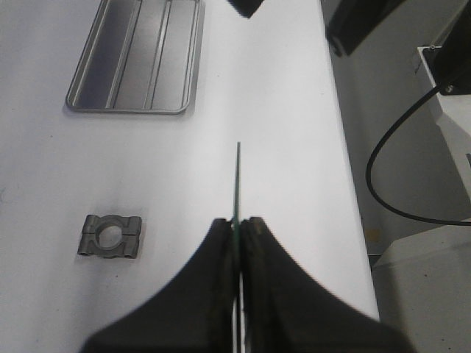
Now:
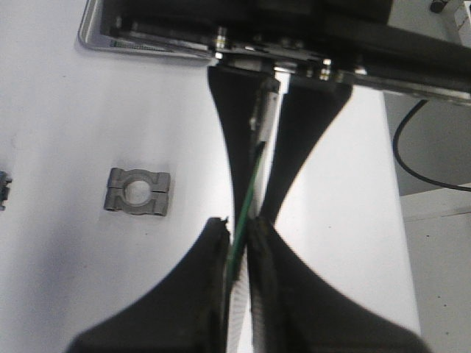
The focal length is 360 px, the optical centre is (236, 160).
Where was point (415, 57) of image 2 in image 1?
moved
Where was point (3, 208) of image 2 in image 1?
out of view
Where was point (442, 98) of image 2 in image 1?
moved
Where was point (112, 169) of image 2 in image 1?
[88, 216]
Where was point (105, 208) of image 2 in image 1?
[79, 253]
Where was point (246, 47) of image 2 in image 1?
moved
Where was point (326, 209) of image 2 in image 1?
[290, 245]
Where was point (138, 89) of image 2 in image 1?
[116, 143]
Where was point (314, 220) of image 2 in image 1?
hidden
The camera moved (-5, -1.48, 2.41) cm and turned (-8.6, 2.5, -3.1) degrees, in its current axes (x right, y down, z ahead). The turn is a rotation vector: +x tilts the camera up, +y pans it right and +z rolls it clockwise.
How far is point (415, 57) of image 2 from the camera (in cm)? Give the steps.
Match in image 1: it moved, so can't triangulate
Depth by eye ~ 11.8 cm
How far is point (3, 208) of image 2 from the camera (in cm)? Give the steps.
Match in image 1: out of view, so can't triangulate
Depth by eye ~ 31.2 cm
